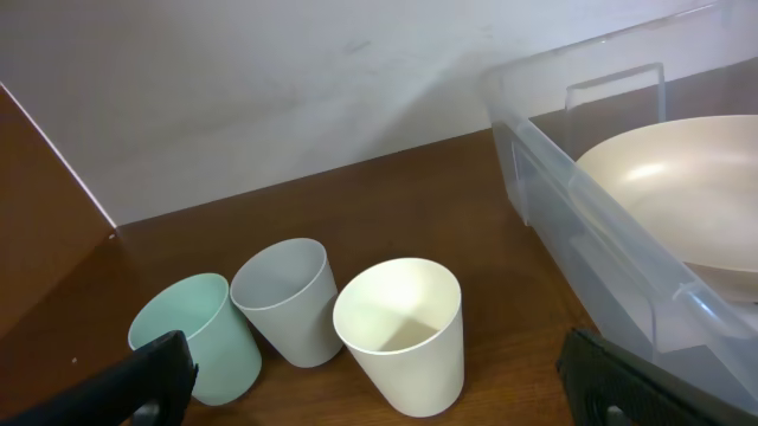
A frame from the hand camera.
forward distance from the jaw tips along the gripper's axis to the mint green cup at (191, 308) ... 18.2 cm.
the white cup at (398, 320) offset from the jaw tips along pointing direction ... 14.3 cm.
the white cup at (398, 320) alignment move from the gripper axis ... Right: 1.3 cm and down: 11.7 cm.
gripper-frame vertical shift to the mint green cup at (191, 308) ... Down: 14.0 cm.
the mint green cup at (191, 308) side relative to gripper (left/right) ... Left.
